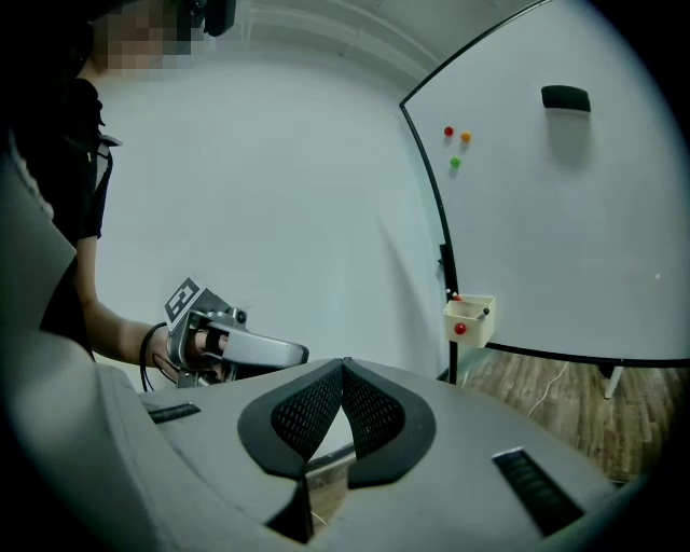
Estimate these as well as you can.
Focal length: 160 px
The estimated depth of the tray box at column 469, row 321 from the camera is 34 cm.
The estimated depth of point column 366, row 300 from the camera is 83 cm.
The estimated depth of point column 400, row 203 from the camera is 101 cm.
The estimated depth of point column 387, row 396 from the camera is 6 cm.
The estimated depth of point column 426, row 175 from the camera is 110 cm.
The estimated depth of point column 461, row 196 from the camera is 38 cm.
